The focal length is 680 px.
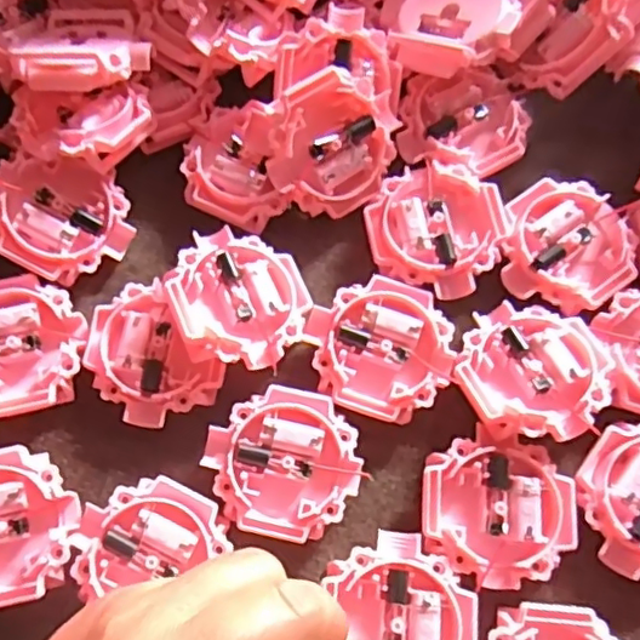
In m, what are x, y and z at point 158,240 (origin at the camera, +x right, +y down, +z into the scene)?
(-0.067, -0.033, 0.280)

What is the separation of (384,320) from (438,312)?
0.072 ft

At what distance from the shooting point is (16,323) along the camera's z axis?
248 millimetres

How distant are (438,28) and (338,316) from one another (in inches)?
5.07

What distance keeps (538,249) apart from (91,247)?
175mm

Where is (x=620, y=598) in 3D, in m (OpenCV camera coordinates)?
(0.106, 0.099, 0.248)

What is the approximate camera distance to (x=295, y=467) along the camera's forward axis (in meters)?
0.24

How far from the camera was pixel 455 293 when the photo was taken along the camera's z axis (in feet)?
0.88

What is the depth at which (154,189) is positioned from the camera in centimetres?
28.9

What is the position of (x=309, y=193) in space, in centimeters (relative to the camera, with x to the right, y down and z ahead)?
(-0.5, -4.9, 27.2)

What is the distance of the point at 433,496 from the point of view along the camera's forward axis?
0.24 metres

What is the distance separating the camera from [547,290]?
0.27 meters

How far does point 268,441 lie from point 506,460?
0.09m

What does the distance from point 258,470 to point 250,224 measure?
0.323 feet

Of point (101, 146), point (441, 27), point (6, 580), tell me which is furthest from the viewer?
point (441, 27)

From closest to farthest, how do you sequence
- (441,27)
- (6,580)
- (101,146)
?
(6,580) < (101,146) < (441,27)

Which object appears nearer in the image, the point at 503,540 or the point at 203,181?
the point at 503,540

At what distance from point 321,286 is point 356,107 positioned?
7.0 cm

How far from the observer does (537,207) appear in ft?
0.92

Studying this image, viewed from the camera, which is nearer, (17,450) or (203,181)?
(17,450)

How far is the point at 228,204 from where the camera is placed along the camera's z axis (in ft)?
0.90

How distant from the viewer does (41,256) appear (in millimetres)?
261
